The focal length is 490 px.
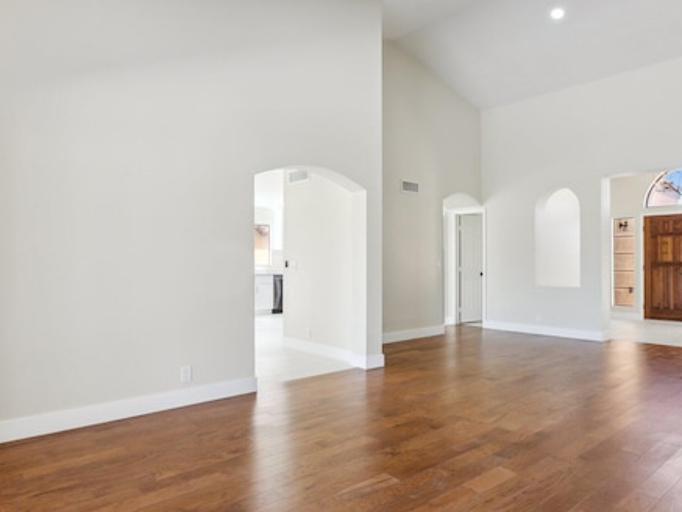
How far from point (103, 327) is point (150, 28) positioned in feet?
8.12

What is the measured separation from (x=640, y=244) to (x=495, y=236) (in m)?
3.77

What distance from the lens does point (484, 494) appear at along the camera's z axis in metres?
2.56

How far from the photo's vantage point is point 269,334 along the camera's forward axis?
8.38 meters

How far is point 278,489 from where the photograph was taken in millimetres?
2755

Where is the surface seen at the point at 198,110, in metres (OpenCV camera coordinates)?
(-1.22, -1.28, 4.46)

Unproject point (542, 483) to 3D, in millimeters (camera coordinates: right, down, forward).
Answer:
(1144, 1288, 2645)

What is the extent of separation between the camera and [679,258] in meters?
9.12

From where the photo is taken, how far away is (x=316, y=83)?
515 cm

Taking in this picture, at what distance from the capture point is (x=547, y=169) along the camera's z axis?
768cm

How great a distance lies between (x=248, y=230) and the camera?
186 inches

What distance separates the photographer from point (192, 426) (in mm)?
3861

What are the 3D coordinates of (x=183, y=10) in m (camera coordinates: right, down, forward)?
(-1.34, -2.12, 4.43)

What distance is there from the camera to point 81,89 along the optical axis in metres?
4.01

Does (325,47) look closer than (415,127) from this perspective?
Yes

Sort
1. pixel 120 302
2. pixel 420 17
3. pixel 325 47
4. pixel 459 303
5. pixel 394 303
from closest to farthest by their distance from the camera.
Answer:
pixel 120 302
pixel 325 47
pixel 420 17
pixel 394 303
pixel 459 303

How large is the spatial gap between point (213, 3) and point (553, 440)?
4.61 meters

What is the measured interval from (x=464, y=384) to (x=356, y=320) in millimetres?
1457

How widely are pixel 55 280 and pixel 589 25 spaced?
657 centimetres

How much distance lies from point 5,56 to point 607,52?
22.1 feet

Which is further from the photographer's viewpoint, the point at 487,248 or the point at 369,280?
the point at 487,248

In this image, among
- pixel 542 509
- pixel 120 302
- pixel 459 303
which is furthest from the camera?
pixel 459 303

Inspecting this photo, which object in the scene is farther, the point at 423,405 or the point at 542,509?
the point at 423,405
